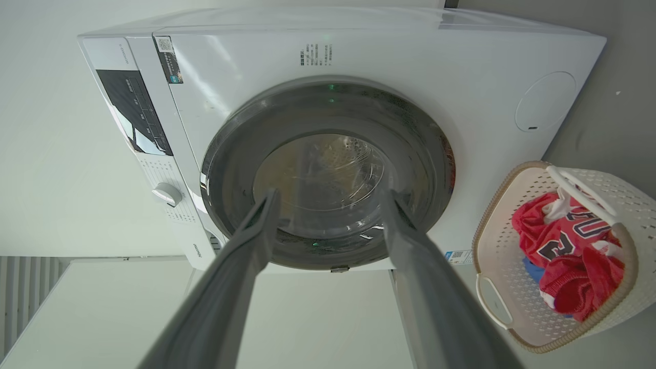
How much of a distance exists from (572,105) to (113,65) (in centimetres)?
79.9

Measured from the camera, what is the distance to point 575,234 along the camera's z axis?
0.377 metres

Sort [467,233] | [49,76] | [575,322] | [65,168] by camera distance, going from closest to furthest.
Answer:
[575,322] < [467,233] < [49,76] < [65,168]

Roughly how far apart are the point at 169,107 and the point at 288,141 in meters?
0.198

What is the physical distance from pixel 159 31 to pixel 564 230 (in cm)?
68.9

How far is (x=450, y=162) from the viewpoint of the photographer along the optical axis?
17.43 inches

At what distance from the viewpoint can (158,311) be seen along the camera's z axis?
1234mm

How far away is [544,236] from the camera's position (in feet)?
1.453

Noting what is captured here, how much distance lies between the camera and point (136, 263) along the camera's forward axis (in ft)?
4.904

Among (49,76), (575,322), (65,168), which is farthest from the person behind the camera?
(65,168)

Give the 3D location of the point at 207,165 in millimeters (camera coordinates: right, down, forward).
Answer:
(-194, -27, 418)

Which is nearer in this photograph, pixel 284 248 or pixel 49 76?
pixel 284 248

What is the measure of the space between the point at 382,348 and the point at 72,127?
1.669m

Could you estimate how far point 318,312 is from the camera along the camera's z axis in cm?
127.8

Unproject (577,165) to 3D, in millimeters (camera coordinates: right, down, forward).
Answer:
(481, -30, 464)

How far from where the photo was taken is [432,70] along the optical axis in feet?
1.266

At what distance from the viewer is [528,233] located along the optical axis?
469mm

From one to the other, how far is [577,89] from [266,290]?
4.569ft

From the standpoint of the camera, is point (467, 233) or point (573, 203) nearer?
point (573, 203)

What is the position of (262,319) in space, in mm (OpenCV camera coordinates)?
(-303, 668, 1220)

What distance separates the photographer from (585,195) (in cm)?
31.2

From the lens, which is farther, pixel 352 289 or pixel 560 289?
pixel 352 289

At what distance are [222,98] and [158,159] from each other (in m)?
0.198
